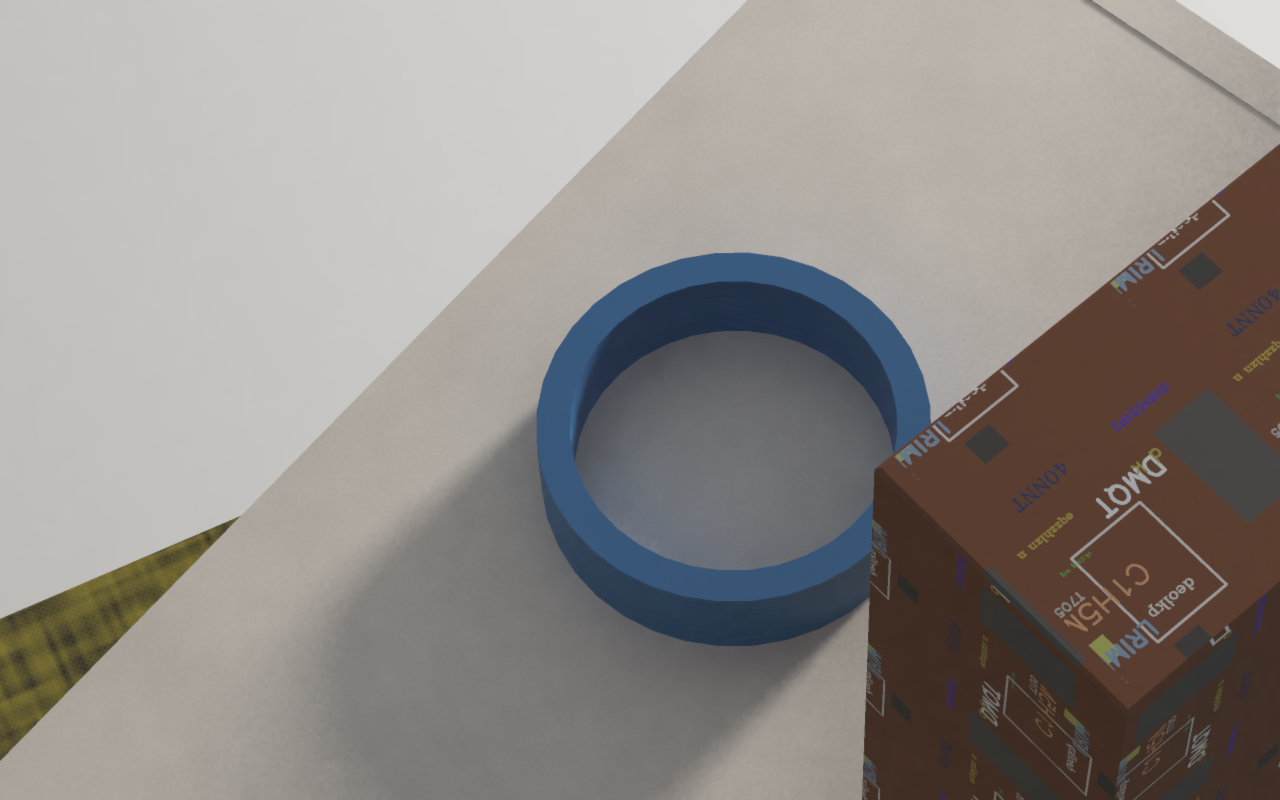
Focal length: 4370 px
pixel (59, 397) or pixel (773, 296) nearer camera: pixel (773, 296)
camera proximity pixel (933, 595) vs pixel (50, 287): pixel (933, 595)
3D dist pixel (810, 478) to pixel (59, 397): 49 in
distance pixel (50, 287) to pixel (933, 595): 59 in
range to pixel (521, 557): 40 in
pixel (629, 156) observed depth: 42 in
